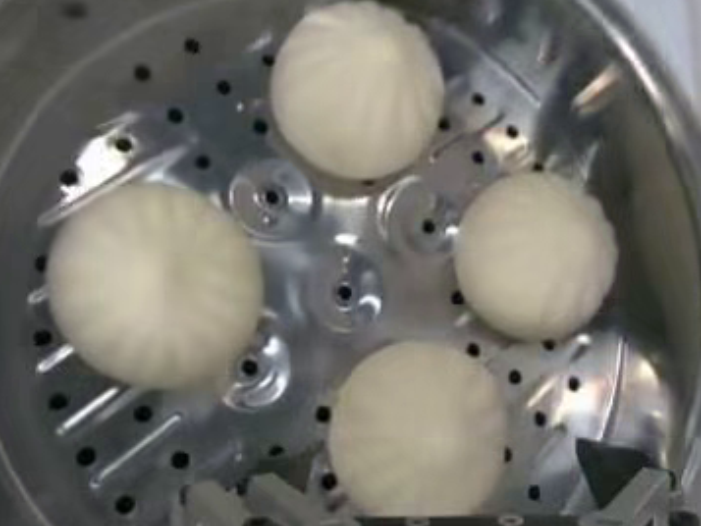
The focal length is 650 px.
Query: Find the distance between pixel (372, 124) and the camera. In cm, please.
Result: Maybe 27.1 cm.
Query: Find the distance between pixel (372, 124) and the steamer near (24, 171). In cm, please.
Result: About 13.7 cm apart.
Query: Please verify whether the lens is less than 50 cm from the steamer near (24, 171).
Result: Yes.
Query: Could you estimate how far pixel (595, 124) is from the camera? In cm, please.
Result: Estimated at 29.4 cm.
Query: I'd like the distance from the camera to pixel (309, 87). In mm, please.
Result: It's roughly 272 mm from the lens.
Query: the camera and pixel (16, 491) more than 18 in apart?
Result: No.
